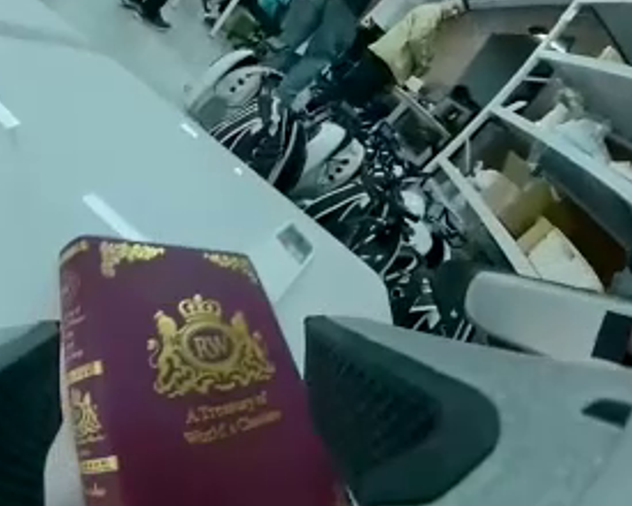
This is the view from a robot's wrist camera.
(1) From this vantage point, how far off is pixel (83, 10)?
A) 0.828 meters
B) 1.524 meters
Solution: B
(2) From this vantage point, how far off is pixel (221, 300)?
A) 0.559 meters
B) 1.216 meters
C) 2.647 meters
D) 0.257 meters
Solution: D
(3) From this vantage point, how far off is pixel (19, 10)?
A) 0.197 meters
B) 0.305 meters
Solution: B
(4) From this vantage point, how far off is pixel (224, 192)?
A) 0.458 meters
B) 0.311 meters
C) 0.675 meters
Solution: A
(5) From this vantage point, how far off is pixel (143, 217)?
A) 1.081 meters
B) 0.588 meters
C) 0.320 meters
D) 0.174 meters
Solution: C
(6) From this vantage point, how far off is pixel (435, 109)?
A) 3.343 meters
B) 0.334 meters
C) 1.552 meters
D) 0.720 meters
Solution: A
